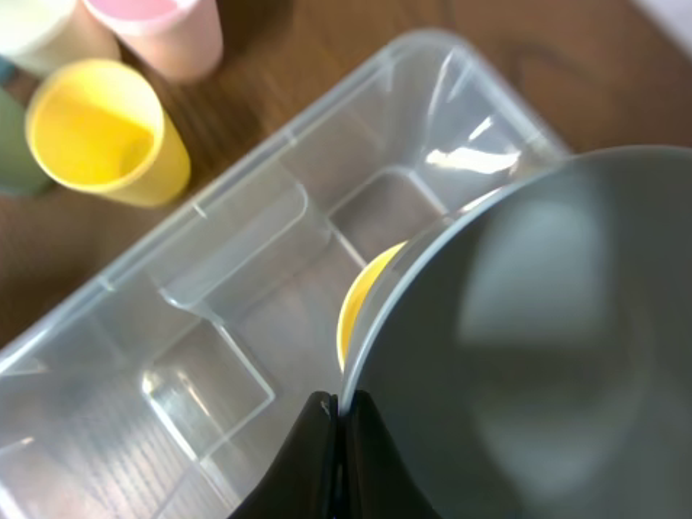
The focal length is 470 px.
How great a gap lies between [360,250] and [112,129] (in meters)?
0.188

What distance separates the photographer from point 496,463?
0.464 ft

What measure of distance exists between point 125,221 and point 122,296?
14.8cm

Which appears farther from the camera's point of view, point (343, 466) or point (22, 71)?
point (22, 71)

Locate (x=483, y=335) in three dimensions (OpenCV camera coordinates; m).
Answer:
(0.041, 0.022, 0.140)

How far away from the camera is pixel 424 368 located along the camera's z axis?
0.444 feet

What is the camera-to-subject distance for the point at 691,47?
0.352m

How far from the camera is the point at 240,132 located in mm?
344

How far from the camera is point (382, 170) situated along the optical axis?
1.103 feet

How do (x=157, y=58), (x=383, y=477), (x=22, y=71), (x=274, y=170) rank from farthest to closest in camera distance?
1. (x=22, y=71)
2. (x=157, y=58)
3. (x=274, y=170)
4. (x=383, y=477)

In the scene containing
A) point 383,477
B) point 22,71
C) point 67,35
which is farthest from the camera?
point 22,71

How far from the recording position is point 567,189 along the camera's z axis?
12.5 centimetres

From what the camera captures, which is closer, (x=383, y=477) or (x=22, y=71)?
(x=383, y=477)

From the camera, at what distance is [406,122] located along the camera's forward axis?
10.76 inches

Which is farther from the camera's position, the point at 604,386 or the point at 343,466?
the point at 604,386

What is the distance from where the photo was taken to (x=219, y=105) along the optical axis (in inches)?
13.66

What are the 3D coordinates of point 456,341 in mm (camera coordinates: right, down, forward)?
(32, 24, 138)

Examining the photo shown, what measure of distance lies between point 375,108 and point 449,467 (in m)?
0.166

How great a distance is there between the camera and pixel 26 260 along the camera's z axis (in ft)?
1.092

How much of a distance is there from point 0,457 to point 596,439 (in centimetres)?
23.1

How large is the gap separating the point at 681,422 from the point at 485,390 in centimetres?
5.6

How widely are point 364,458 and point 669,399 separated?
0.118 m

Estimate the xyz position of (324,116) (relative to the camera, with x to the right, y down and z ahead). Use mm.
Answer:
(-9, -62, 204)
